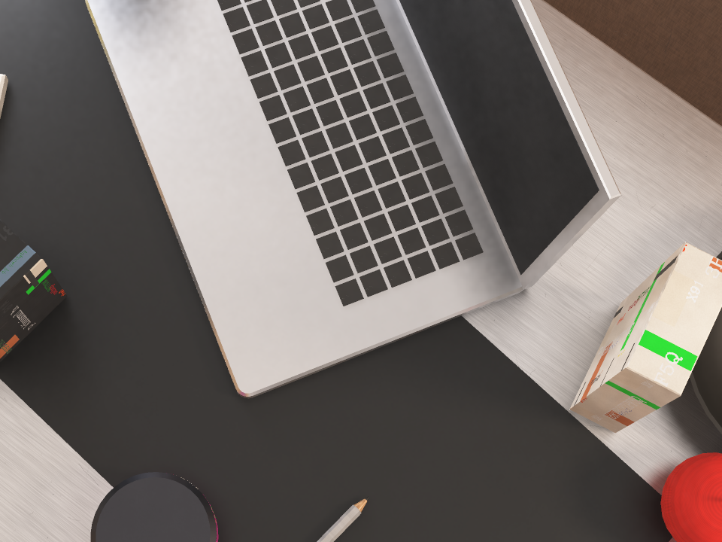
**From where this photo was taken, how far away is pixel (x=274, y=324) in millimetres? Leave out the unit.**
1014

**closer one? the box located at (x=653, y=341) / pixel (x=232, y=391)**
box located at (x=653, y=341)

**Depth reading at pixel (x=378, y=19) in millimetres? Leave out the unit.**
1074

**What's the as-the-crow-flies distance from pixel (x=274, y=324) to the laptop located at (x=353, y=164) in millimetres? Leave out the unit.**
134

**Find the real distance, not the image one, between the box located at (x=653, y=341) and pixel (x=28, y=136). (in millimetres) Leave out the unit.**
489

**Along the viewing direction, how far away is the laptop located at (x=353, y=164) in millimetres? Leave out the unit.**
1045

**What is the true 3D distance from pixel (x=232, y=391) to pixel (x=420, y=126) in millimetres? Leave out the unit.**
241

